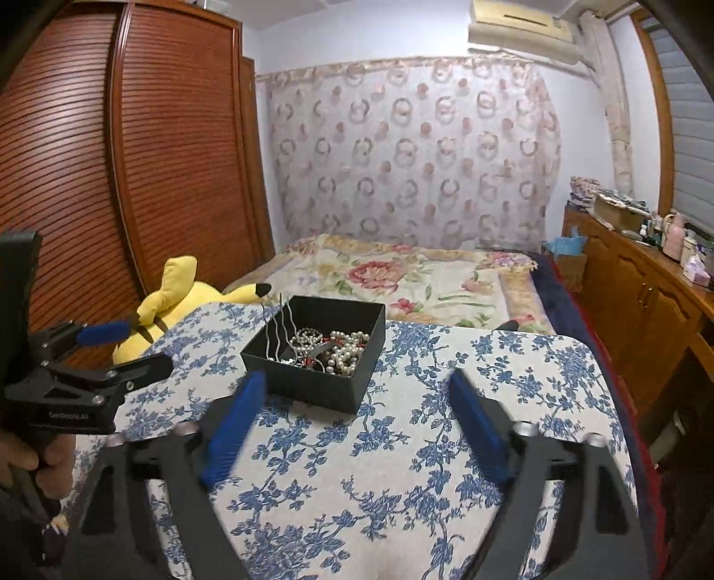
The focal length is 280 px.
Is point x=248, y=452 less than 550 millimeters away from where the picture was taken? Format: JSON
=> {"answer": true}
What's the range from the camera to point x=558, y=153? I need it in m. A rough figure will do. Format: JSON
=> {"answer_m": 1.40}
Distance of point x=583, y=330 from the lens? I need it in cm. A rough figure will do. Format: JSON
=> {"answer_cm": 71}
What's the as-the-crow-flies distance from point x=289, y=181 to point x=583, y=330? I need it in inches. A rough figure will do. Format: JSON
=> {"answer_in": 90}
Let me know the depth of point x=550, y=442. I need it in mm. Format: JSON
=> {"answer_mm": 61}
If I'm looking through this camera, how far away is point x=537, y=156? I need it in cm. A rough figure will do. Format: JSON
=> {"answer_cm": 148}
